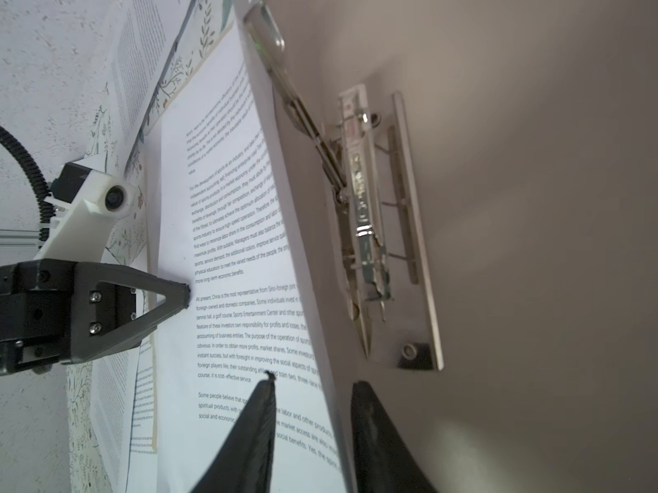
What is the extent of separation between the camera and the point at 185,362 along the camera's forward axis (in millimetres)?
227

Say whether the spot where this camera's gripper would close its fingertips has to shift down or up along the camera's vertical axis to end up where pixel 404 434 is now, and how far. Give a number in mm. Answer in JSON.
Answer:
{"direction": "down", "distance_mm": 21}

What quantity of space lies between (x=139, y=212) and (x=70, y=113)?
359 mm

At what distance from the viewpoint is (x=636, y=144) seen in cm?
7.3

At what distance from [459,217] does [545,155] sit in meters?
0.028

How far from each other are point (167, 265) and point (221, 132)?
0.132 metres

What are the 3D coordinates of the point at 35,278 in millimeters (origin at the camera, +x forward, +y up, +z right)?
(166, -19, -188)

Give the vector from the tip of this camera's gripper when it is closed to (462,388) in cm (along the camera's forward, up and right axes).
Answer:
(0.3, 0.3, 5.2)

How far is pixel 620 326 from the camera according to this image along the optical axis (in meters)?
0.075

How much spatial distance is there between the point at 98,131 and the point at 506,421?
601 mm

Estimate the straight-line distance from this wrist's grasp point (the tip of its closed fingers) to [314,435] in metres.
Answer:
0.060

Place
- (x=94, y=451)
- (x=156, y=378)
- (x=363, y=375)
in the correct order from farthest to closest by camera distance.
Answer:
(x=94, y=451) → (x=156, y=378) → (x=363, y=375)

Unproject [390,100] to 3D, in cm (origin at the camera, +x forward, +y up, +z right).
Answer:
(11.1, 5.5, 2.4)

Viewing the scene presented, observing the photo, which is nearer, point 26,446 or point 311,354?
point 311,354

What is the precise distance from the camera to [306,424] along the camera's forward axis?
0.144 metres

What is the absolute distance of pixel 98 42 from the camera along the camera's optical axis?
0.394 meters

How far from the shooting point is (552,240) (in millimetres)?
83

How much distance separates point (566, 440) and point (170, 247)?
0.274 metres

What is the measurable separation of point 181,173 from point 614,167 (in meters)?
0.259

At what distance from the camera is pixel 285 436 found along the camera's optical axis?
0.154m

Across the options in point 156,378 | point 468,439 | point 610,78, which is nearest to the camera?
point 610,78

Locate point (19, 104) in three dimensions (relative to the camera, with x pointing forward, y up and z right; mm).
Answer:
(430, 224, -520)

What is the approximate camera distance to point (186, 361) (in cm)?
22.5

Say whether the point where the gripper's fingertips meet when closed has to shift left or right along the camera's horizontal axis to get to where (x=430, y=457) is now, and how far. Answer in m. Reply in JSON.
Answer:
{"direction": "right", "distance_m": 0.043}

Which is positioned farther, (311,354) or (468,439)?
(311,354)

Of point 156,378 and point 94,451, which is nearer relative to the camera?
point 156,378

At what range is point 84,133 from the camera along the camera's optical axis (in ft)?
1.690
